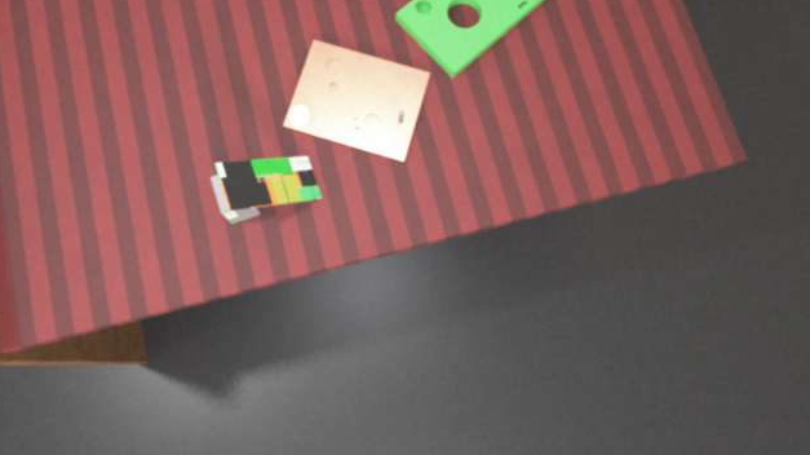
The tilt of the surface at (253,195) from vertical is 49 deg.
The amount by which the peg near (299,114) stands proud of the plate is 1.1 cm.
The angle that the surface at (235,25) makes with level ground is 0 deg.
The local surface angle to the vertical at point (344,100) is 90 deg.
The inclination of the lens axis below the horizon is 79 deg.
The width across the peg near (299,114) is 2.6 cm.
